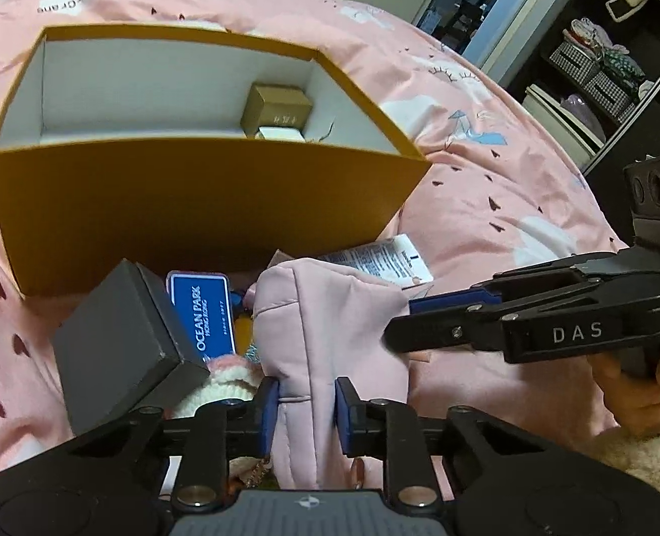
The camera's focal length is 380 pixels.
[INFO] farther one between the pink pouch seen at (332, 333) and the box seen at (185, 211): box
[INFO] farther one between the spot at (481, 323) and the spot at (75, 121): spot at (75, 121)
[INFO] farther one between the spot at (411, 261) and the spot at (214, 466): spot at (411, 261)
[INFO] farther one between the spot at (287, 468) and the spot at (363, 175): spot at (363, 175)
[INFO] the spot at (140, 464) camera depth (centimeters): 6
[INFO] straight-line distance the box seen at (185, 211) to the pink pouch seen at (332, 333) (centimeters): 12
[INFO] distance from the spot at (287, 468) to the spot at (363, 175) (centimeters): 19
